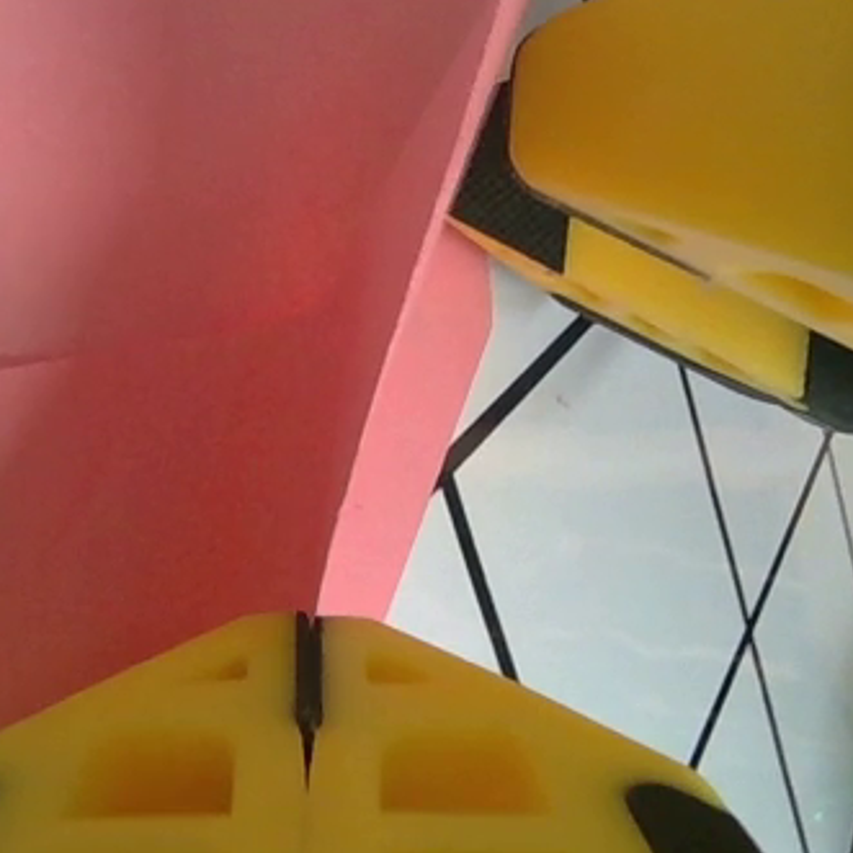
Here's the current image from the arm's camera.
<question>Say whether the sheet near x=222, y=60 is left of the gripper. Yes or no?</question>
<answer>yes</answer>
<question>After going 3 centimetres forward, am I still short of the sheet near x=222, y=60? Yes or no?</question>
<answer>yes</answer>
